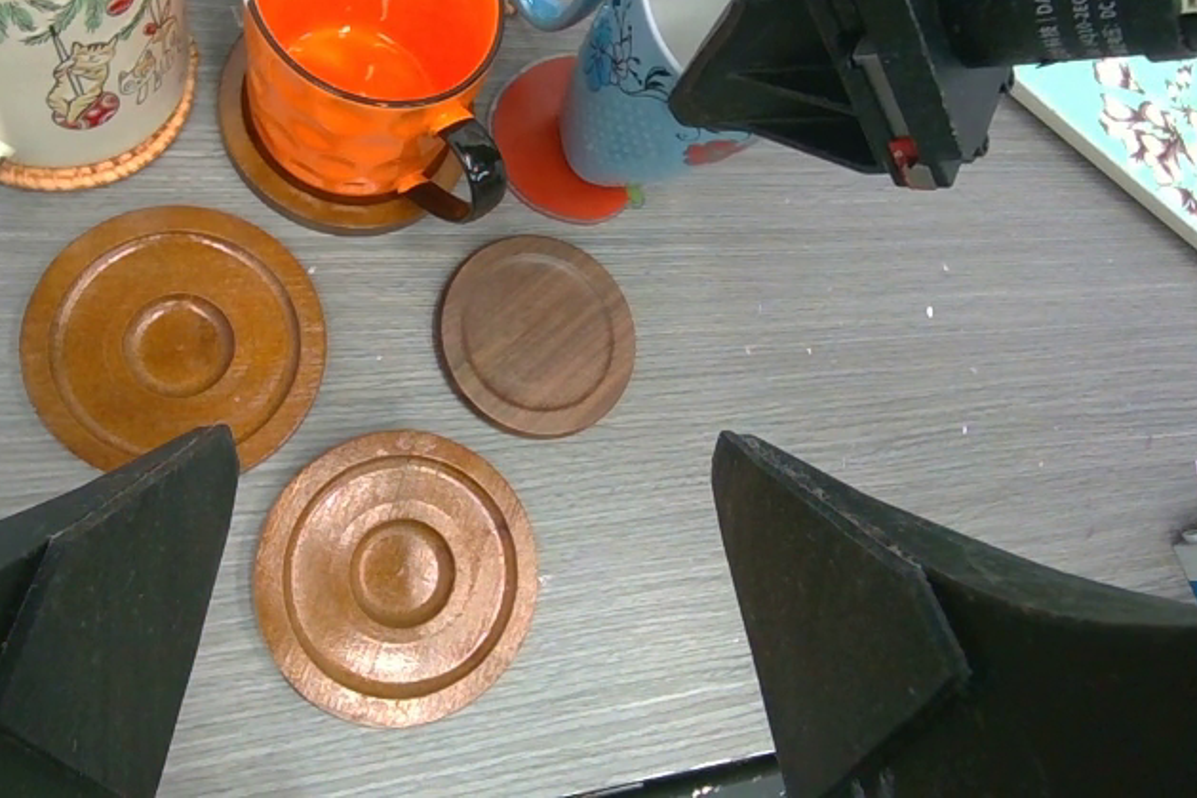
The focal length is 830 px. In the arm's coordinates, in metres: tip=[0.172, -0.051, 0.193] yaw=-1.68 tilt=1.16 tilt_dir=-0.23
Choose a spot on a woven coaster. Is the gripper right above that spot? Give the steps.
Woven coaster: pixel (25, 178)
Where the gripper would land: (353, 510)
Error right in the picture ≈ -0.130 m
Error up in the picture ≈ 0.122 m
Picture right, in the arm's axes = (cos(yaw), sin(yaw)) = (cos(-1.68), sin(-1.68)) = (-0.109, -0.994)
Picture up, in the arm's axes = (-sin(yaw), cos(yaw)) = (0.994, -0.109)
Move = error right × picture right + error up × picture up = -0.130 × (-0.109, -0.994) + 0.122 × (0.994, -0.109) = (0.135, 0.116) m
New position = tip + move = (0.172, -0.051) + (0.135, 0.116) = (0.307, 0.065) m
Distance to move = √(0.135² + 0.116²) = 0.178 m
Lined up (within 0.02 m)? 0.178 ≥ 0.02, so no
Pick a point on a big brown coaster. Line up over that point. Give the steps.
Big brown coaster: pixel (394, 574)
Where the gripper would land: (353, 510)
Error right in the picture ≈ 0.017 m
Error up in the picture ≈ -0.023 m
Picture right, in the arm's axes = (cos(yaw), sin(yaw)) = (cos(-1.68), sin(-1.68)) = (-0.109, -0.994)
Picture up, in the arm's axes = (-sin(yaw), cos(yaw)) = (0.994, -0.109)
Move = error right × picture right + error up × picture up = 0.017 × (-0.109, -0.994) + (-0.023) × (0.994, -0.109) = (-0.025, -0.014) m
New position = tip + move = (0.172, -0.051) + (-0.025, -0.014) = (0.147, -0.065) m
Distance to move = √((-0.025)² + (-0.014)²) = 0.029 m
Lined up to begin with (within 0.02 m)? 0.029 ≥ 0.02, so no
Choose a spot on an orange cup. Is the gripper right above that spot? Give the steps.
Orange cup: pixel (372, 27)
Where the gripper would land: (353, 510)
Error right in the picture ≈ -0.004 m
Error up in the picture ≈ 0.198 m
Picture right, in the arm's axes = (cos(yaw), sin(yaw)) = (cos(-1.68), sin(-1.68)) = (-0.109, -0.994)
Picture up, in the arm's axes = (-sin(yaw), cos(yaw)) = (0.994, -0.109)
Move = error right × picture right + error up × picture up = -0.004 × (-0.109, -0.994) + 0.198 × (0.994, -0.109) = (0.197, -0.018) m
New position = tip + move = (0.172, -0.051) + (0.197, -0.018) = (0.369, -0.069) m
Distance to move = √(0.197² + (-0.018)²) = 0.198 m
Lined up (within 0.02 m)? 0.198 ≥ 0.02, so no
